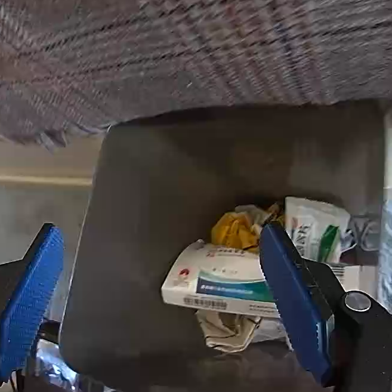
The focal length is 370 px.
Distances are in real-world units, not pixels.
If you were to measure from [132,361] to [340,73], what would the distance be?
244 mm

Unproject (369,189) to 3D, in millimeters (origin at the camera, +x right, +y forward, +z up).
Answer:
(91, 178, 1)

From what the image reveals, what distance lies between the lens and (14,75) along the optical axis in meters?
0.182

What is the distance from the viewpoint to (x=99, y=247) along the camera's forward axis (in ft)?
0.857

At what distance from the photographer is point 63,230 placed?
56.4 centimetres

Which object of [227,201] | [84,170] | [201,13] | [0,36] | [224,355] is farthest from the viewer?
[84,170]

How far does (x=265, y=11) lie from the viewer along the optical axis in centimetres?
11.5

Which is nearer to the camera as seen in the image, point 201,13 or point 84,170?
point 201,13

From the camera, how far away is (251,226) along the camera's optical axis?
1.212 feet

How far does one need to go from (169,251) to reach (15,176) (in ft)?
1.394

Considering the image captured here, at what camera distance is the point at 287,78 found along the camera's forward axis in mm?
158

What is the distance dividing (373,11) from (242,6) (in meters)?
0.047

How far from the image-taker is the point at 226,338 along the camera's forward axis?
336 mm

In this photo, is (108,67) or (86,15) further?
(108,67)

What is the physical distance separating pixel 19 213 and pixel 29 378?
40.0cm

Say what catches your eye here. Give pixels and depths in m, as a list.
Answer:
- white-and-teal box (218,283): 0.305 m
- pouch (313,233): 0.344 m

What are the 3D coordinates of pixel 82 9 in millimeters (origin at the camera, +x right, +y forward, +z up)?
(-44, 125, 72)

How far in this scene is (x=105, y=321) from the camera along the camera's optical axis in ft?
0.877
